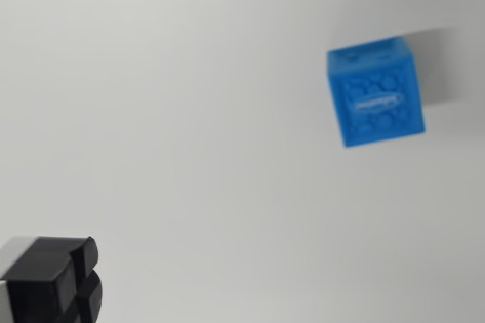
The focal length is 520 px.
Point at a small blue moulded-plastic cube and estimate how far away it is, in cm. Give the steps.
Position in the image: (374, 87)
Endpoints: (333, 100), (417, 83)
Size in pixels = √((417 − 333)² + (100 − 83)²) = 86 px
Actual size ≈ 5.3 cm
Distance = focal length × actual size ÷ size in pixels = 520 × 5.3 ÷ 86 = 32.0 cm
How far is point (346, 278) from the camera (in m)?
0.437
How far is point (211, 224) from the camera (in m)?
0.421
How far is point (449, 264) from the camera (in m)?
0.428
